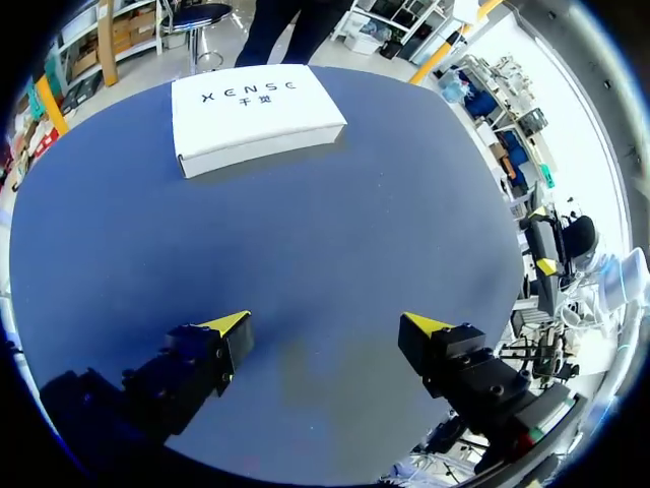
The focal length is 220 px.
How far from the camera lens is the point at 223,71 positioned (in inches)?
7.46

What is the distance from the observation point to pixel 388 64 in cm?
217.5

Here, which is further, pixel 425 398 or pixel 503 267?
pixel 503 267

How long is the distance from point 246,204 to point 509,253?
2.008ft

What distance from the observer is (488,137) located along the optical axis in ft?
8.575

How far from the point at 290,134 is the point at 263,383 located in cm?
25.5

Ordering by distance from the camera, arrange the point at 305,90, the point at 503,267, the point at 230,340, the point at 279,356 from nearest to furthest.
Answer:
the point at 230,340 < the point at 279,356 < the point at 305,90 < the point at 503,267

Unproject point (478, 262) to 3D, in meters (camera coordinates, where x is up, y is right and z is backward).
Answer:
(-0.046, 0.292, -0.336)

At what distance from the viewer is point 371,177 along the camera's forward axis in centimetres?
27.9

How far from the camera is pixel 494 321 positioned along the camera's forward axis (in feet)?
1.057

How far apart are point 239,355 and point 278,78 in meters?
0.293

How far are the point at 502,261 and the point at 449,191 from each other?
0.791ft

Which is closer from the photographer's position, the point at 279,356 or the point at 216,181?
the point at 279,356

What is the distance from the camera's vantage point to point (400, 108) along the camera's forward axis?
1.238 ft

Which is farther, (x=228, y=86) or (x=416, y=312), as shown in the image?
(x=416, y=312)

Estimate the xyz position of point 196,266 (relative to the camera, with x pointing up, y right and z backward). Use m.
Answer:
(-0.026, -0.121, -0.172)

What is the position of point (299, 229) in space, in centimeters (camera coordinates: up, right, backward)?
(1.0, -2.9, -22.0)

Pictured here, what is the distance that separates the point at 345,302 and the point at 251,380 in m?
0.126

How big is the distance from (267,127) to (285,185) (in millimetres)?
67

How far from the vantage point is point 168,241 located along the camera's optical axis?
0.166m

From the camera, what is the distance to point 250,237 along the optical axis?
0.653ft

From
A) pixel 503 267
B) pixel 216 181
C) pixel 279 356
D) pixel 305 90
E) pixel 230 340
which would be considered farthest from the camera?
pixel 503 267

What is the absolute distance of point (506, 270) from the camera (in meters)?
0.388
